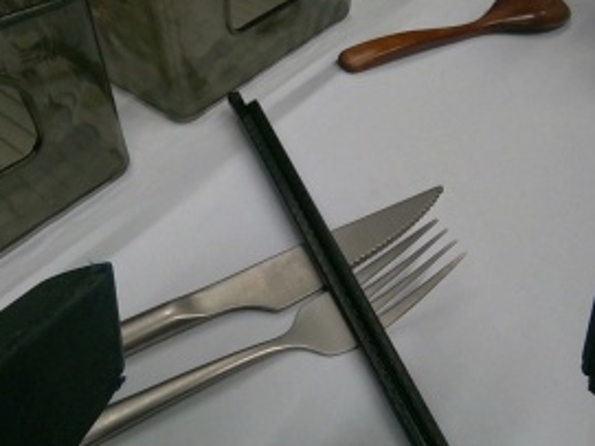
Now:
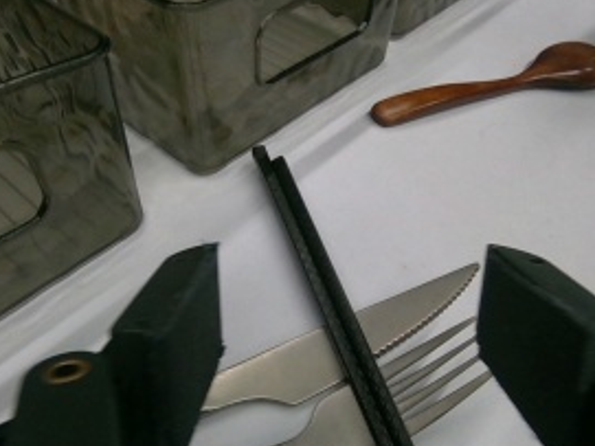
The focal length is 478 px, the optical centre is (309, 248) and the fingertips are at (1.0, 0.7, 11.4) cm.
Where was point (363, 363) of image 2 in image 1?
[340, 272]
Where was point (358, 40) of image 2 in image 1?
out of view
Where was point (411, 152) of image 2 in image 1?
[377, 94]
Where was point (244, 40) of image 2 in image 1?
out of view
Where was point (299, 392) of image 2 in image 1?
[283, 299]
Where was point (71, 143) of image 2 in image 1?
[60, 83]
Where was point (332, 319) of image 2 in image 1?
[311, 237]
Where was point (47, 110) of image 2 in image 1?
[35, 48]
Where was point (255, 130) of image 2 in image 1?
[229, 80]
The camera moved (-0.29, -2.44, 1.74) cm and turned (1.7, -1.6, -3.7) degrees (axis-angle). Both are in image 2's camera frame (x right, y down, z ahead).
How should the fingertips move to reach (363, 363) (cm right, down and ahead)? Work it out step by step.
Match in image 1: (340, 272)
Lens distortion: small
Corrected for the turn = (340, 272) rotated by (-1.7, 1.6, 3.7) degrees = (351, 289)
Parallax in y = 289 - 363 = -74 px
Pixels from centre = 289 - 248 = 41 px
Depth = (focal length · move down - pixels from centre · move ahead) / parallax = (478 · (-2.44) - 41 · 1.74) / (-74) = (-1166.32 - 71.34) / (-74) = -1237.66 / (-74) = 16.7 cm
Right of the camera = (x - centre x) · depth / focal length = (363 - 309) · 16.7 / 478 = 1.9 cm
Down from the camera = (y - centre y) · depth / focal length = (363 - 248) · 16.7 / 478 = 4.0 cm
From the fingertips = (right, down, depth) - fingertips = (1.9, 4.0, 16.7) - (1.0, 0.7, 11.4) = (0.9, 3.3, 5.3) cm
Between the fingers? no
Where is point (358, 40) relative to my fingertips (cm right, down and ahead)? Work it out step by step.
Match in image 1: out of view, so can't triangulate
Depth ≈ 25.3 cm
Right of the camera = (x - centre x) · depth / focal length = (358 - 309) · 25.3 / 478 = 2.6 cm
Down from the camera = (y - centre y) · depth / focal length = (40 - 248) · 25.3 / 478 = -11.0 cm
From the fingertips = (right, down, depth) - fingertips = (2.6, -11.0, 25.3) - (1.0, 0.7, 11.4) = (1.6, -11.7, 13.9) cm
Between the fingers? no
